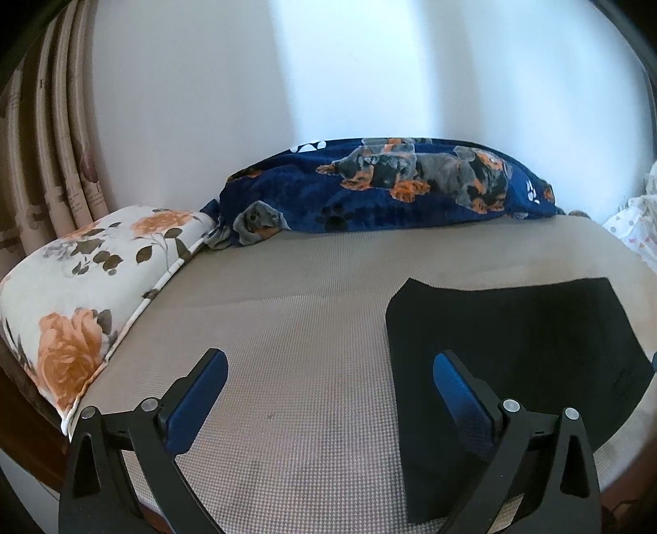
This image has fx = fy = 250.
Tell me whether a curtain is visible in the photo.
Yes, there is a curtain in view.
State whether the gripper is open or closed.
Open
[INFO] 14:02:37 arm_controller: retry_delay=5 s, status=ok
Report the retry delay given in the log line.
5 s
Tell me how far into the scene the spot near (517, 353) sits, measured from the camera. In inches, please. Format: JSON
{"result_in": 7.6}
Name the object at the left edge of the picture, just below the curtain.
A floral pillow
